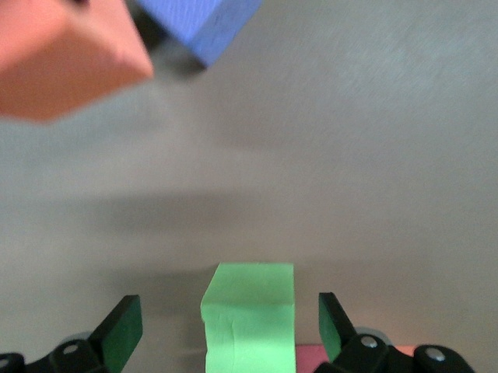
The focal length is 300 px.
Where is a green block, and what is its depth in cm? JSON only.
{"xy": [249, 315], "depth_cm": 18.3}
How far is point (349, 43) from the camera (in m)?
0.209
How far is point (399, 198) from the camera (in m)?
0.225
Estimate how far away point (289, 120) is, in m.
0.221
